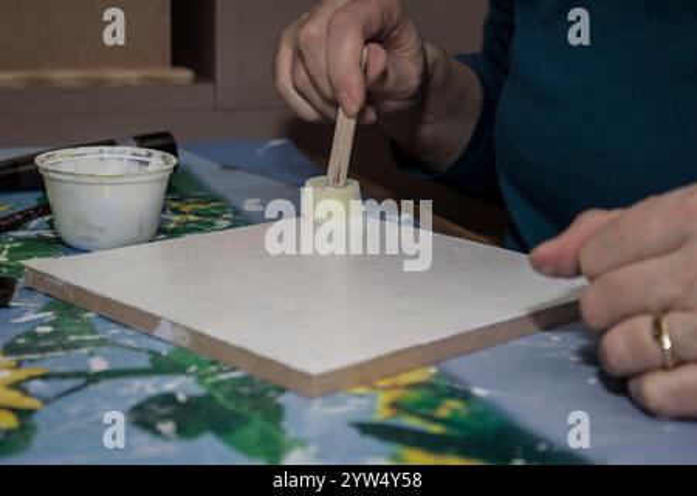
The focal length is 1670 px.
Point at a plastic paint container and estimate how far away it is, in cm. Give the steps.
Position in the image: (106, 194)
Edges: (48, 196), (164, 192)
Apparent span = √((164 - 48)² + (196 - 192)²) = 116 px
Physical span ≈ 6.5 cm
Distance from the camera = focal length × physical span / apparent span = 1670 × 6.5 / 116 = 93.6 cm
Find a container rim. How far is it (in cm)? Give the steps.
Position in the image: (106, 152)
Edges: (34, 160), (177, 160)
Apparent span = 177 - 34 = 143 px
Physical span ≈ 8.3 cm
Distance from the camera = focal length × physical span / apparent span = 1670 × 8.3 / 143 = 96.9 cm
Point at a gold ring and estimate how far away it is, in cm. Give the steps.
Position in the image: (665, 341)
Edges: (657, 316), (671, 368)
Apparent span = √((671 - 657)² + (368 - 316)²) = 54 px
Physical span ≈ 2.3 cm
Distance from the camera = focal length × physical span / apparent span = 1670 × 2.3 / 54 = 71.1 cm
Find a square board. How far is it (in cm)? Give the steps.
Position in the image: (313, 304)
Edges: (30, 285), (573, 313)
Apparent span = √((573 - 30)² + (313 - 285)²) = 544 px
Physical span ≈ 26.3 cm
Distance from the camera = focal length × physical span / apparent span = 1670 × 26.3 / 544 = 80.7 cm
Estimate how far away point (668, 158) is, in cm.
95.3
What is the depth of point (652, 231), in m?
0.712
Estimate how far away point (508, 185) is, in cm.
109.1
